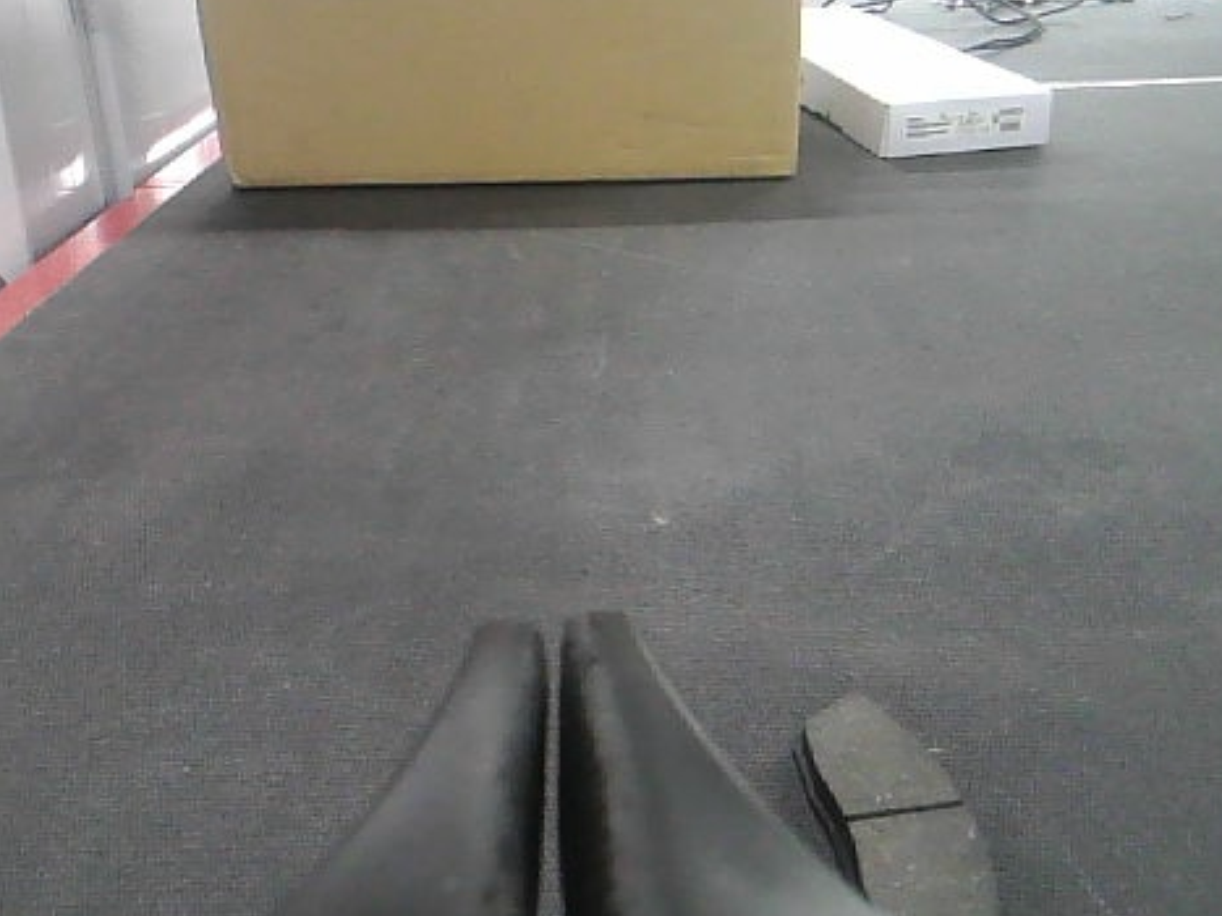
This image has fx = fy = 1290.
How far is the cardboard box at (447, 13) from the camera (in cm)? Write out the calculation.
Actual size ≈ 45.5 cm
Opposite edges: (203, 19), (799, 6)
Size in pixels = √((799 − 203)² + (19 − 6)²) = 596 px
Depth = focal length × actual size ÷ size in pixels = 1290 × 45.5 ÷ 596 = 98.5 cm
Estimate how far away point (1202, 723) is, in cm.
38.6
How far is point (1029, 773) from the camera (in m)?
0.370
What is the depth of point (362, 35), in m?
0.998
